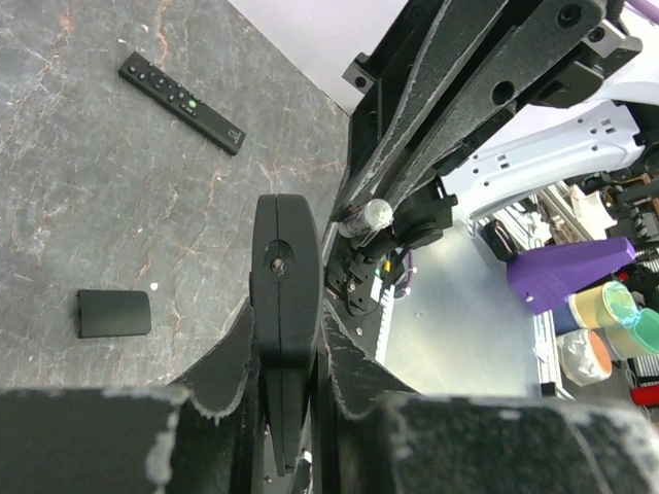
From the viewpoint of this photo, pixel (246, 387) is 0.077 m away.
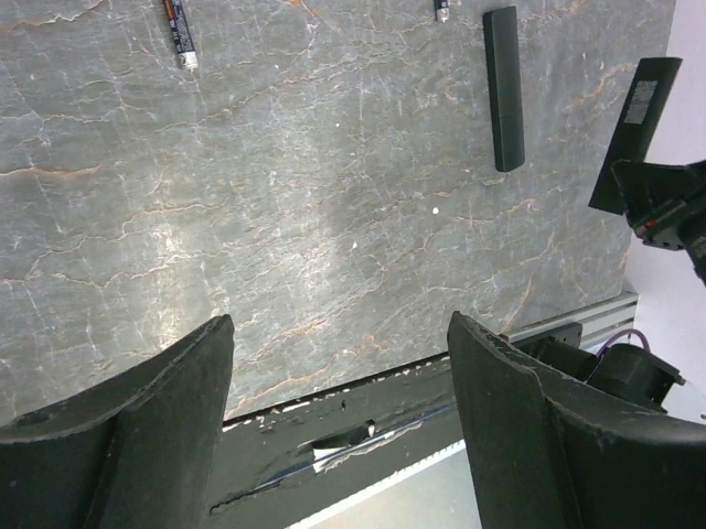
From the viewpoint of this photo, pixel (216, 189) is 0.308 m away.
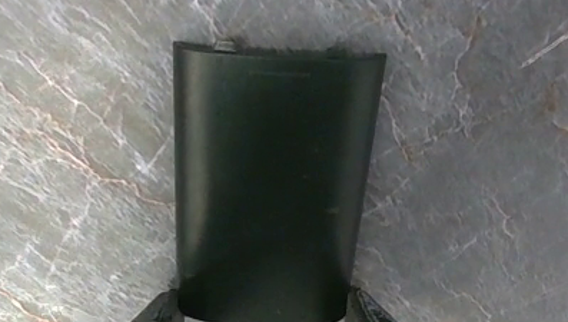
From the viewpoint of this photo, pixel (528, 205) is 0.138 m away.
